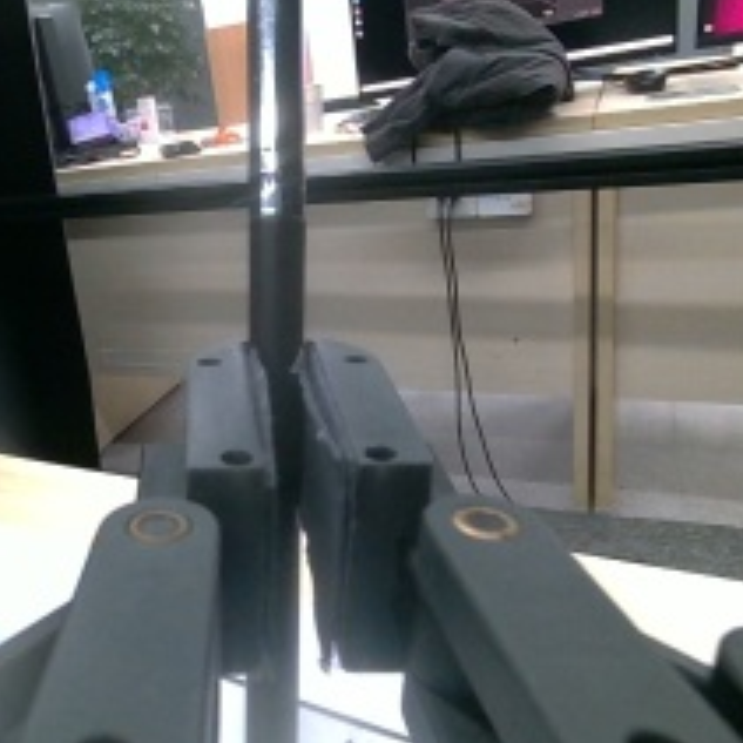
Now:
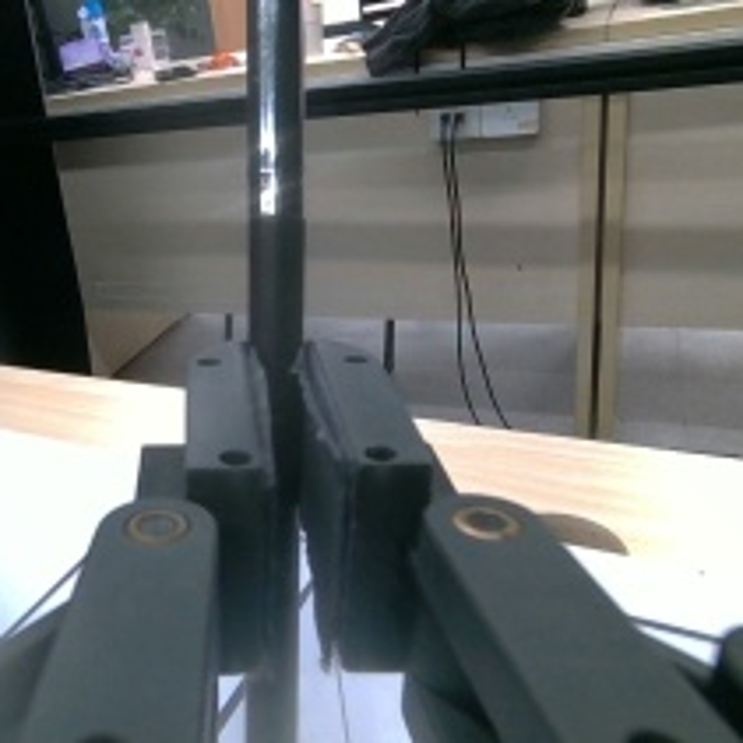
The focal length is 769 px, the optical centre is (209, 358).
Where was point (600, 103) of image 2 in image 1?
[590, 189]
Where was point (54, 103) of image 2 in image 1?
[63, 177]
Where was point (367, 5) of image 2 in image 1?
[366, 85]
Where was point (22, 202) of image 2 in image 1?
[32, 274]
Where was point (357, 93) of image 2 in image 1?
[358, 181]
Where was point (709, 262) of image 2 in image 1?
[700, 338]
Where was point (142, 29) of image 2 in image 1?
[148, 104]
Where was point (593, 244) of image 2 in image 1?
[587, 320]
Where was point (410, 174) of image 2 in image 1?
[408, 249]
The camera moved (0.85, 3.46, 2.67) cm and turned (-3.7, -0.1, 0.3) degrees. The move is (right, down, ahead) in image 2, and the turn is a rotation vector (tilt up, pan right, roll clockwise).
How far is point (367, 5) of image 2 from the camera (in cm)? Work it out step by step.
Same point in image 1: (366, 85)
Lens distortion: small
Without the rotation = (366, 85) rotated by (3.7, 0.1, -0.3) degrees = (370, 27)
Parallax in y = 27 − 5 = 22 px
Pixels from centre = 27 − 358 = -331 px
Depth = (focal length × move down − pixels from centre × move ahead) ÷ parallax = (769 × 3.46 − (-331) × 2.67) ÷ 22 = (2660.74 − (-883.77)) ÷ 22 = 3544.51 ÷ 22 = 161.1 cm
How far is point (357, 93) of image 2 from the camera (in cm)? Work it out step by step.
Same point in image 1: (358, 181)
Lens distortion: small
Without the rotation = (358, 181) rotated by (3.7, 0.1, -0.3) degrees = (361, 127)
Parallax in y = 127 − 93 = 34 px
Pixels from centre = 127 − 358 = -231 px
Depth = (focal length × move down − pixels from centre × move ahead) ÷ parallax = (769 × 3.46 − (-231) × 2.67) ÷ 34 = (2660.74 − (-616.77)) ÷ 34 = 3277.51 ÷ 34 = 96.4 cm
